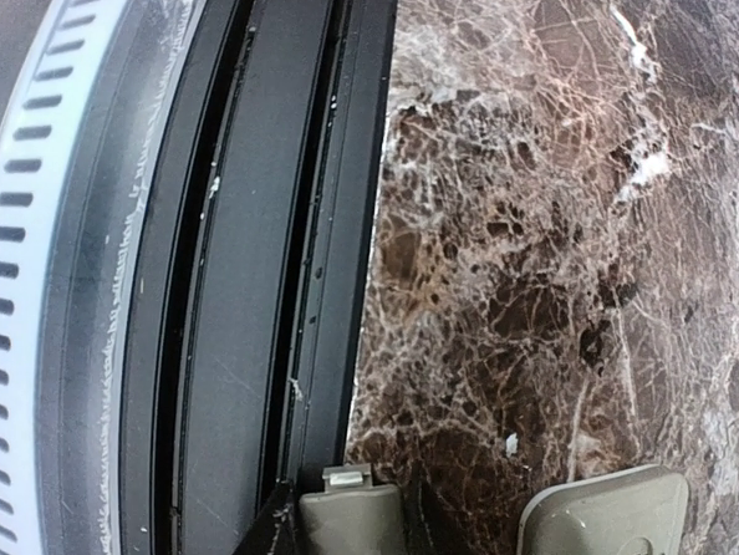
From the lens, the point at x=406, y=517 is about 8.8 cm away.
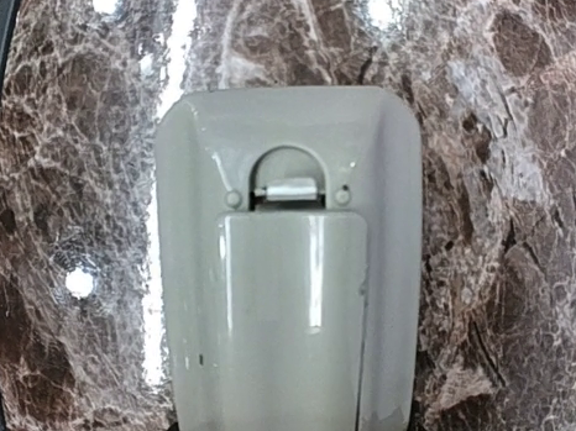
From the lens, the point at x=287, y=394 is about 6.6 cm away.
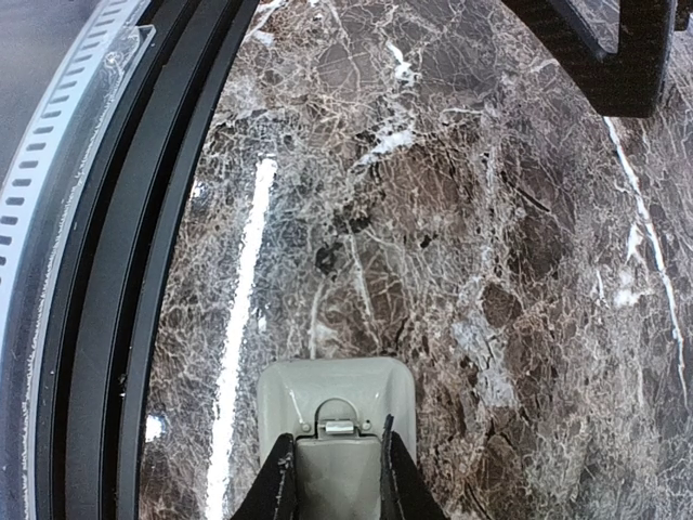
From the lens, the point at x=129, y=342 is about 13.0 cm away.
